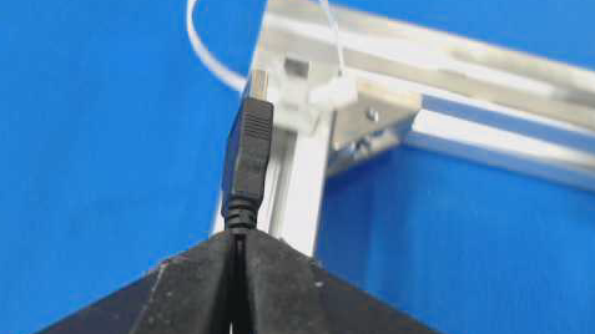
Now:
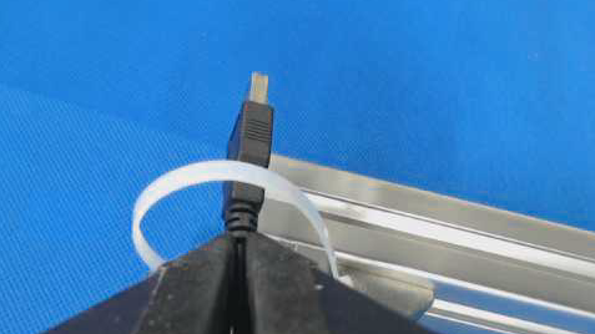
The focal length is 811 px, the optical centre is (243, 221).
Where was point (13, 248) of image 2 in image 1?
[79, 74]
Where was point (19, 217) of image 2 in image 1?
[83, 52]
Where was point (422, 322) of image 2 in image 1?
[412, 136]
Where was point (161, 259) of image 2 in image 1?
[207, 50]
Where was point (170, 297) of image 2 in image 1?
on the gripper
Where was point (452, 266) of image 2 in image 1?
[436, 83]
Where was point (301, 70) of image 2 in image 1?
out of view
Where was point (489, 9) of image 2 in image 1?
out of view
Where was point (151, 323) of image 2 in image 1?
on the gripper
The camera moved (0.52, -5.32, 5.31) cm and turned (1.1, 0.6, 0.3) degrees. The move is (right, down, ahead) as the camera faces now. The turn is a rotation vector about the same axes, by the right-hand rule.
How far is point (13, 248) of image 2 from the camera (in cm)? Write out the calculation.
Same point in image 1: (79, 74)
Lens distortion: small
Corrected for the turn = (79, 74) rotated by (-1.1, -0.6, -0.3) degrees = (70, 91)
Parallax in y = 91 - 248 = -157 px
Pixels from centre = 91 - 221 = -130 px
Depth = (focal length * move down - pixels from centre * move ahead) / parallax = (811 * (-5.32) - (-130) * 5.31) / (-157) = (-4314.52 - (-690.3)) / (-157) = -3624.22 / (-157) = 23.1 cm
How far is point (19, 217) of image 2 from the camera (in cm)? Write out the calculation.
Same point in image 1: (83, 52)
Lens distortion: small
Corrected for the turn = (83, 52) rotated by (-1.1, -0.6, -0.3) degrees = (74, 69)
Parallax in y = 69 - 217 = -148 px
Pixels from centre = 69 - 221 = -152 px
Depth = (focal length * move down - pixels from centre * move ahead) / parallax = (811 * (-5.32) - (-152) * 5.31) / (-148) = (-4314.52 - (-807.12)) / (-148) = -3507.4 / (-148) = 23.7 cm
